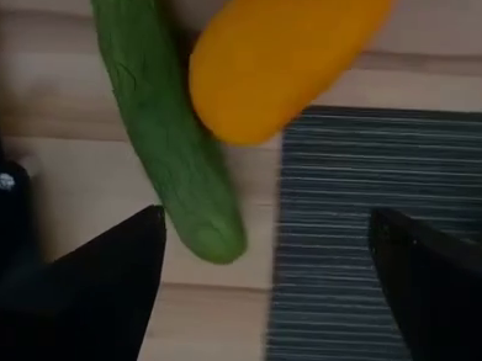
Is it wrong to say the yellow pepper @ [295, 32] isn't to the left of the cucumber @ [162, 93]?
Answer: no
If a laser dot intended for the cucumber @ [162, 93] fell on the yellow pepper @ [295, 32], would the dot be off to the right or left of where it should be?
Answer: right
